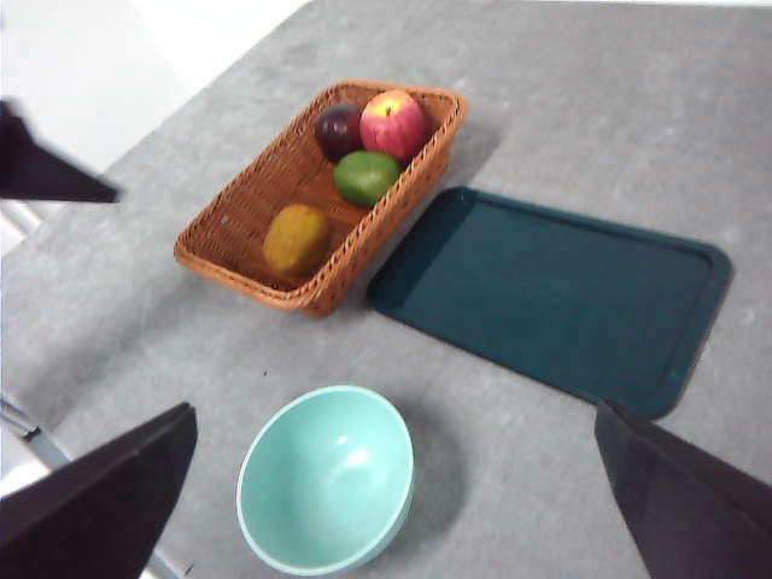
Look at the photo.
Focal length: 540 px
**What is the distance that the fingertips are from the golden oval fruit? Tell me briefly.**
My estimate: 15.9 inches.

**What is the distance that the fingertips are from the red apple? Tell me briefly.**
My estimate: 17.7 inches.

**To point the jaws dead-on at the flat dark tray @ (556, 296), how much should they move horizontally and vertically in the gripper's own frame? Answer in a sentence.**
It's 5.2 inches right and 3.7 inches down.

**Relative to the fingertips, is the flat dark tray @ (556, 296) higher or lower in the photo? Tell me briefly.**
In the photo, the flat dark tray @ (556, 296) appears higher than the fingertips.

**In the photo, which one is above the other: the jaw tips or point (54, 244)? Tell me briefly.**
Point (54, 244) appears above the jaw tips in the photo.

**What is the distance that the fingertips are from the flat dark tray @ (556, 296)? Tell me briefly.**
My estimate: 13.6 inches.

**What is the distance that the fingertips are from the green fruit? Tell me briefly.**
My estimate: 16.6 inches.

